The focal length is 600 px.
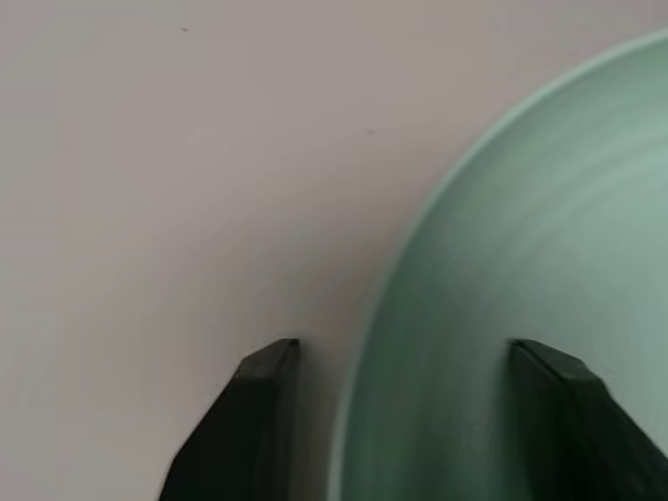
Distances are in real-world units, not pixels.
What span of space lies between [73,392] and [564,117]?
4.79 inches

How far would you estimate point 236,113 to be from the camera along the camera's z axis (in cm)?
15.4

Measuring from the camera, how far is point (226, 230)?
14.3cm

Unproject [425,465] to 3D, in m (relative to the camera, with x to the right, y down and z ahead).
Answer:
(0.017, 0.040, 0.108)

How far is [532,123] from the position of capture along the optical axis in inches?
4.83

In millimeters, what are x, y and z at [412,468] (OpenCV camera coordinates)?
(14, 40, 107)

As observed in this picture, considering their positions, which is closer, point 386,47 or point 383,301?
point 383,301

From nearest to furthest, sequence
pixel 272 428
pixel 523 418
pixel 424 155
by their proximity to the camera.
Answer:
1. pixel 272 428
2. pixel 523 418
3. pixel 424 155

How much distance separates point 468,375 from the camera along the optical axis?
0.369 ft

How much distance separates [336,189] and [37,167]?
0.078 m

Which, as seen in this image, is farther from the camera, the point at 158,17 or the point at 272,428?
the point at 158,17

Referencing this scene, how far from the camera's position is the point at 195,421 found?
12.7 centimetres

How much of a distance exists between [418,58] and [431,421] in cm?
9.2

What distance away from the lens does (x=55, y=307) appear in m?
0.141

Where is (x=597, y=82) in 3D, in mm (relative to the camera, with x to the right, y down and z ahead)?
(55, -35, 123)

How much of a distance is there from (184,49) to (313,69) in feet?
0.119

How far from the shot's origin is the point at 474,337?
4.50 inches

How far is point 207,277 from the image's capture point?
13.9 cm

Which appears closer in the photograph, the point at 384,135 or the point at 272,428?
the point at 272,428

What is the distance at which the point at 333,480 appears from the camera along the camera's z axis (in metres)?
0.107

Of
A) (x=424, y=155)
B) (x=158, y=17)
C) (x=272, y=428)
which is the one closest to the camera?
(x=272, y=428)

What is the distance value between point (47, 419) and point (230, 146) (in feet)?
0.251

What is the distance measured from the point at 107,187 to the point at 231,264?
0.040m
